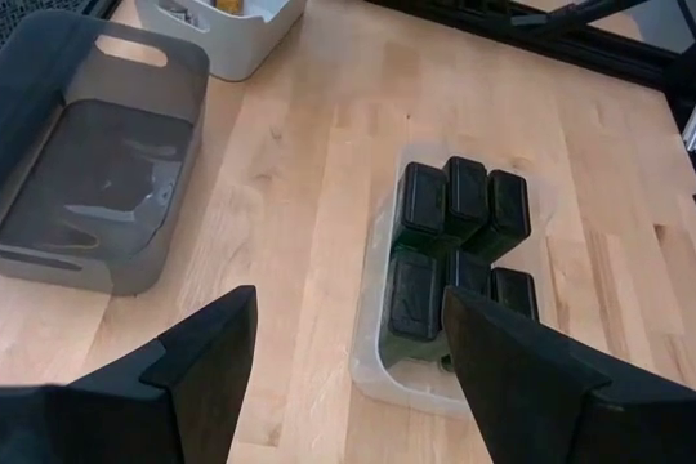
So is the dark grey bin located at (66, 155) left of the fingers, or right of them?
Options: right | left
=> left
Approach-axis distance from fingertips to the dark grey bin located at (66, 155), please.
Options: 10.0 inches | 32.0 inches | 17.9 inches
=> 10.0 inches
